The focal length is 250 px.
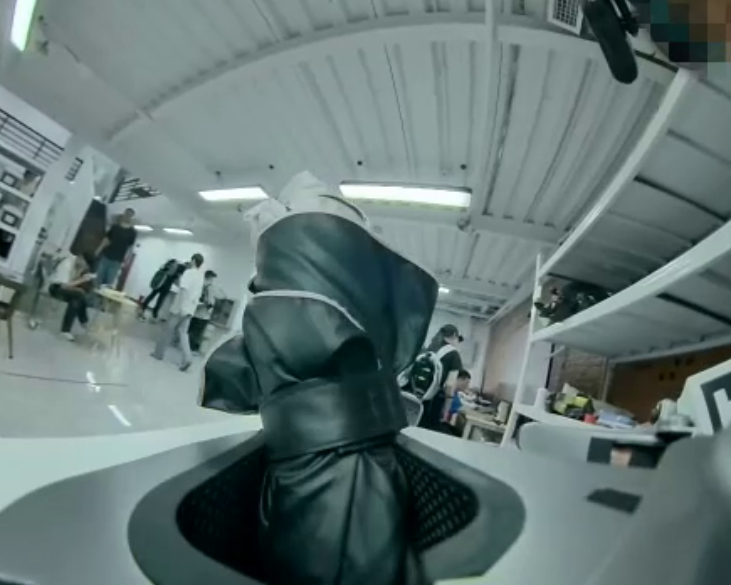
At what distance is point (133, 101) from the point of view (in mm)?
1726

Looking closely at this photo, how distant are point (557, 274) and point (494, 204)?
53.97 inches

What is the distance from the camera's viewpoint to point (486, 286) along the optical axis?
173.48 inches

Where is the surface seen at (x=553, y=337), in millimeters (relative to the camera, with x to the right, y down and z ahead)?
(1036, 229, 1262)

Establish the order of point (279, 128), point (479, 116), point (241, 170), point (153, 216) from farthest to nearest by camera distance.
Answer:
point (153, 216) → point (241, 170) → point (279, 128) → point (479, 116)

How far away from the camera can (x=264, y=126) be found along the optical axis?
2211 millimetres

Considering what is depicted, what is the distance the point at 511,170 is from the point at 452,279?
2.629 metres

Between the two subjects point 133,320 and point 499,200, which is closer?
point 499,200

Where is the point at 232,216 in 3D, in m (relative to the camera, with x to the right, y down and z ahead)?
(-2.239, -1.353, 3.910)

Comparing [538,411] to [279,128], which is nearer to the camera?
[538,411]

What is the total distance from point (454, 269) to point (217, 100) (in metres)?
4.186

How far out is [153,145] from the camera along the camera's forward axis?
8.454 feet

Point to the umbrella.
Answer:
(333, 431)

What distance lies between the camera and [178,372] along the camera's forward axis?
9.108ft

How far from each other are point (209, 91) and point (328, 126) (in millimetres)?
1107

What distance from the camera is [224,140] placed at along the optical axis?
2.460 m

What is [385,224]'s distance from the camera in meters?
3.649

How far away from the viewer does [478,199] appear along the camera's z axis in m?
2.577
